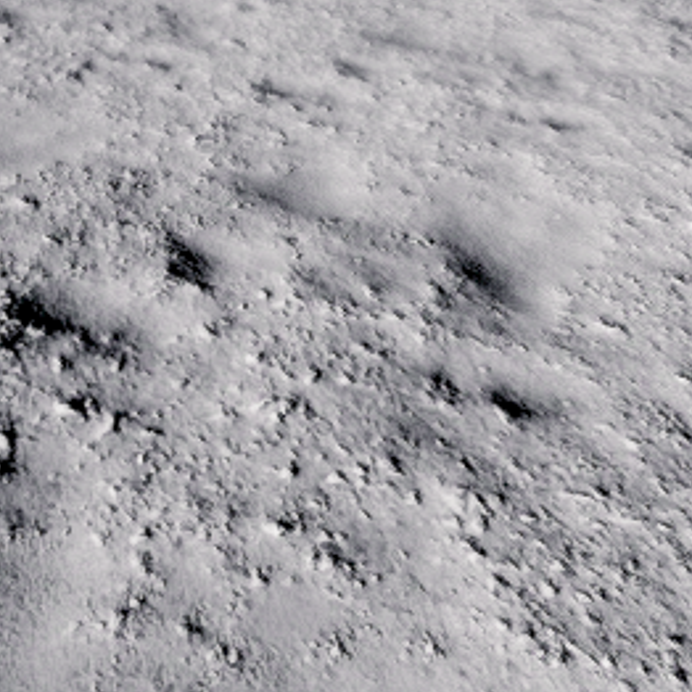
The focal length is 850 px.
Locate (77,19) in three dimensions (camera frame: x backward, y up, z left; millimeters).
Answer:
(-9608, 3829, 3136)

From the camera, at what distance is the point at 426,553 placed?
3.78 m

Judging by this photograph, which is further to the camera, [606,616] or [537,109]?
[537,109]

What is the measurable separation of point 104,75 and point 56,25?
5.68ft

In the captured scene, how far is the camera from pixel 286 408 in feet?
14.7

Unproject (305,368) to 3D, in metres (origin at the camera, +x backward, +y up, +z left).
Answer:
(-4.76, -0.11, 0.23)

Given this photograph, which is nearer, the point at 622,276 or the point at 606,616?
the point at 606,616

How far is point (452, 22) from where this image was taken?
10.3 meters

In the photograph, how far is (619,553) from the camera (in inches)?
153

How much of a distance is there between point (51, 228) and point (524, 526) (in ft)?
12.3

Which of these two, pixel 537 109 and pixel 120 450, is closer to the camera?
pixel 120 450

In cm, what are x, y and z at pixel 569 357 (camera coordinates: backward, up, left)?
(-505, -6, -132)

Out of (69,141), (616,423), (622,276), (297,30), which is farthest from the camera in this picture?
(297,30)

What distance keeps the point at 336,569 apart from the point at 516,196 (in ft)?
12.9

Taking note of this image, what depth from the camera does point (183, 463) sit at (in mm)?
4088

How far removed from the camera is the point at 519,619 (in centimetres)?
355

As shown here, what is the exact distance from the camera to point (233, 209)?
20.4 ft

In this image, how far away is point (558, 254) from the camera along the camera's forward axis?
19.7ft

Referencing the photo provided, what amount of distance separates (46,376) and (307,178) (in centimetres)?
299

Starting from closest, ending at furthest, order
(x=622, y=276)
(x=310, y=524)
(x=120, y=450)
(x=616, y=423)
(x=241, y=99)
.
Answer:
(x=310, y=524), (x=120, y=450), (x=616, y=423), (x=622, y=276), (x=241, y=99)

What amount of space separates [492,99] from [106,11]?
16.0 ft

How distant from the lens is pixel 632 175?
710 centimetres

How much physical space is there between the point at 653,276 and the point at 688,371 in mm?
1042
